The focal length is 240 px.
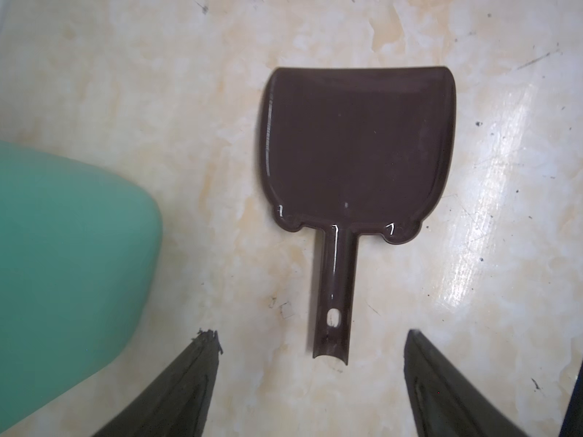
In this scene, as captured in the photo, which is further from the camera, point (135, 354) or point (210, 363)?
point (135, 354)

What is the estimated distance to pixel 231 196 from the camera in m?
0.251

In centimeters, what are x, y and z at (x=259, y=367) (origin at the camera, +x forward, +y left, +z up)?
(23.9, 2.9, -13.2)

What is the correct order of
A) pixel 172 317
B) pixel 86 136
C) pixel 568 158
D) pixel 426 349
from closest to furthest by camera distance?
pixel 426 349, pixel 568 158, pixel 172 317, pixel 86 136

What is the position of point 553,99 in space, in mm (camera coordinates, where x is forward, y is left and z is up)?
(183, -214, 90)

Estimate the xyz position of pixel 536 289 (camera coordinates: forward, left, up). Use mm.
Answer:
(184, -195, -53)

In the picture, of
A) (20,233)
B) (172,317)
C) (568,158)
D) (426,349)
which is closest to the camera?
(426,349)

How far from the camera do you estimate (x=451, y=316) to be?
19.9 centimetres

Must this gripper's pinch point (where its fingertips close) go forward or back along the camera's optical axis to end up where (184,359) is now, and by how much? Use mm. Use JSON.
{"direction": "back", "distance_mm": 17}

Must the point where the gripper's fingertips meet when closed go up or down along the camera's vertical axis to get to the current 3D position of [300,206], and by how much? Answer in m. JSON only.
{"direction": "up", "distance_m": 0.059}

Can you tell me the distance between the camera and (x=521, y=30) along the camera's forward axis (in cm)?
18.9

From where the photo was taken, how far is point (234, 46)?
0.255 meters

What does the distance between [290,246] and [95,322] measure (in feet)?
0.579

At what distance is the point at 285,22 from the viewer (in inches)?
9.52

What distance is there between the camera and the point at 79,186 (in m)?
0.194

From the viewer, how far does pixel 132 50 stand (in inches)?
11.29

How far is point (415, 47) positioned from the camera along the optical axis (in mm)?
210

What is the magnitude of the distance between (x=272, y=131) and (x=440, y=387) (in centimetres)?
21.8

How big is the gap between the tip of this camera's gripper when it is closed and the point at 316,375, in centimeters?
15.6

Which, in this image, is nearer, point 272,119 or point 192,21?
point 272,119

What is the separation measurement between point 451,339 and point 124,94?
1.327 ft

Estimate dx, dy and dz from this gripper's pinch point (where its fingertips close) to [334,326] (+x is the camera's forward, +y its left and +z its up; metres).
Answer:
(0.121, -0.033, -0.041)

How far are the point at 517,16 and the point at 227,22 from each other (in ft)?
0.888

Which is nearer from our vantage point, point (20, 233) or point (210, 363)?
point (210, 363)

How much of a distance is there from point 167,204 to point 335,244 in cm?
18.2

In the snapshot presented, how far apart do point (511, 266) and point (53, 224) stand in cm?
34.0

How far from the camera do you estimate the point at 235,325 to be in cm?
24.6
